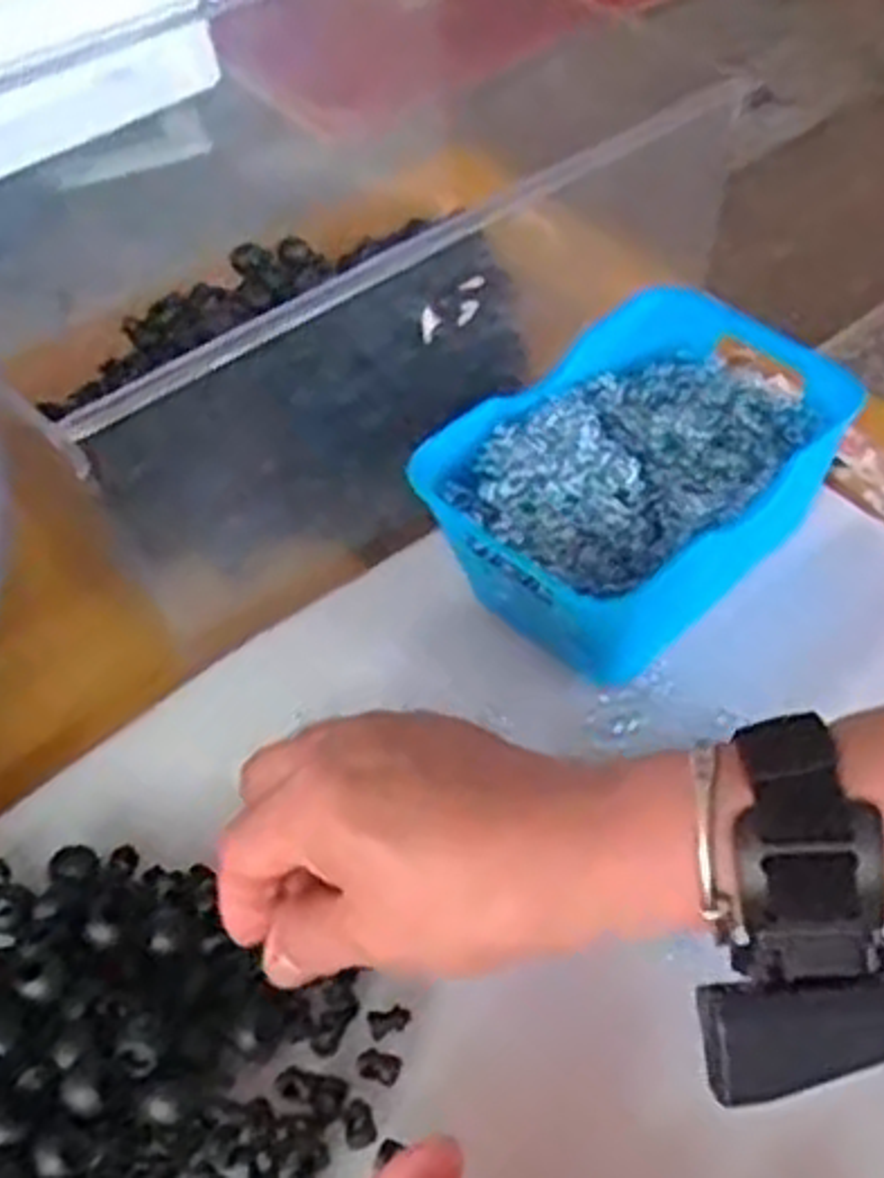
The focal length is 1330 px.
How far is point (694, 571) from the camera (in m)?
0.471
